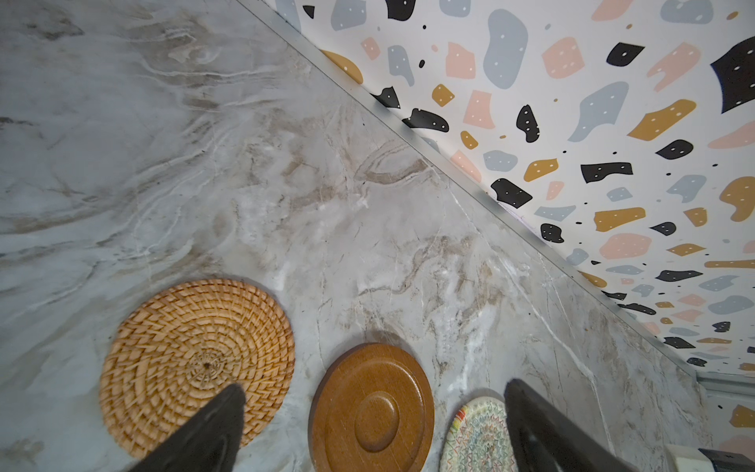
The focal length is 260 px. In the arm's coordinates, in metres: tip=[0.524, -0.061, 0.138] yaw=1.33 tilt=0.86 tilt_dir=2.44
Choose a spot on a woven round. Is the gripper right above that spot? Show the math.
Woven round: pixel (208, 336)
Where the gripper would land: (295, 366)
Error right in the picture ≈ -0.060 m
Error up in the picture ≈ 0.020 m
Picture right, in the arm's axes = (cos(yaw), sin(yaw)) = (cos(1.33), sin(1.33)) = (0.238, 0.971)
Picture up, in the arm's axes = (-sin(yaw), cos(yaw)) = (-0.971, 0.238)
Move = error right × picture right + error up × picture up = -0.060 × (0.238, 0.971) + 0.020 × (-0.971, 0.238) = (-0.034, -0.053) m
Goal = tip + move = (0.524, -0.061) + (-0.034, -0.053) = (0.490, -0.114) m
Distance to move = √((-0.034)² + (-0.053)²) = 0.063 m
Lined up (within 0.02 m)? 0.063 ≥ 0.02, so no
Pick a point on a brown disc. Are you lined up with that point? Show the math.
Brown disc: pixel (373, 410)
Where the gripper would land: (295, 366)
Error right in the picture ≈ 0.064 m
Error up in the picture ≈ -0.035 m
Picture right, in the arm's axes = (cos(yaw), sin(yaw)) = (cos(1.33), sin(1.33)) = (0.238, 0.971)
Picture up, in the arm's axes = (-sin(yaw), cos(yaw)) = (-0.971, 0.238)
Move = error right × picture right + error up × picture up = 0.064 × (0.238, 0.971) + (-0.035) × (-0.971, 0.238) = (0.049, 0.054) m
Goal = tip + move = (0.524, -0.061) + (0.049, 0.054) = (0.573, -0.007) m
Distance to move = √(0.049² + 0.054²) = 0.073 m
Lined up (within 0.02 m)? 0.073 ≥ 0.02, so no
